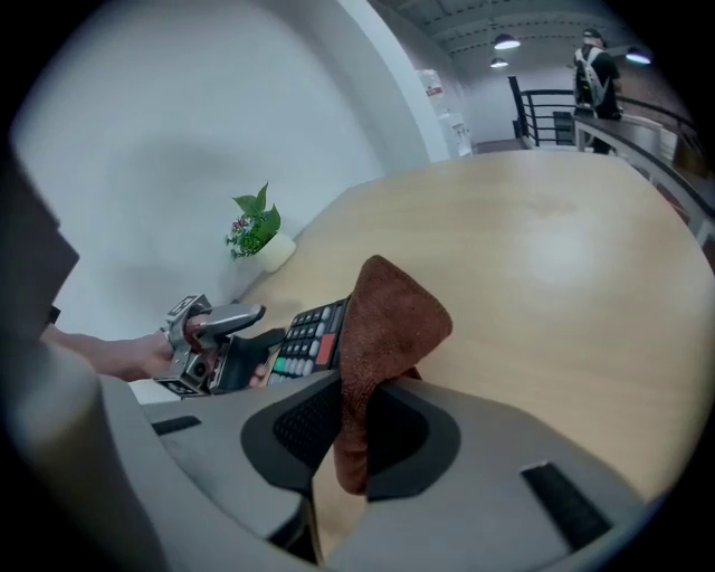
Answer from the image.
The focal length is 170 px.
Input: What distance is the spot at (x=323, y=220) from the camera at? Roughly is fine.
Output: The spot at (x=323, y=220) has a depth from the camera of 22 inches.
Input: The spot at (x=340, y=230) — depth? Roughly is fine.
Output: As far as I can tell, the spot at (x=340, y=230) is 17 inches from the camera.
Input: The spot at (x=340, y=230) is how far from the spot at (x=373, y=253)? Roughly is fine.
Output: The straight-line distance between the spot at (x=373, y=253) and the spot at (x=340, y=230) is 7 inches.
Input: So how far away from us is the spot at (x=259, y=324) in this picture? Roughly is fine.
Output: From the lens, the spot at (x=259, y=324) is about 13 inches away.
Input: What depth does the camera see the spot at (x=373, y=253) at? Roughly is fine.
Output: The camera's distance to the spot at (x=373, y=253) comes out to 11 inches.
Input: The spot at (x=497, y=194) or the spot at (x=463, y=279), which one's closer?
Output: Between the spot at (x=497, y=194) and the spot at (x=463, y=279), the nearer to the camera turns out to be the spot at (x=463, y=279).
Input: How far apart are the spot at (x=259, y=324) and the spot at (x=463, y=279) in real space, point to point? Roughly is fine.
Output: The distance separating the spot at (x=259, y=324) and the spot at (x=463, y=279) is roughly 15 inches.
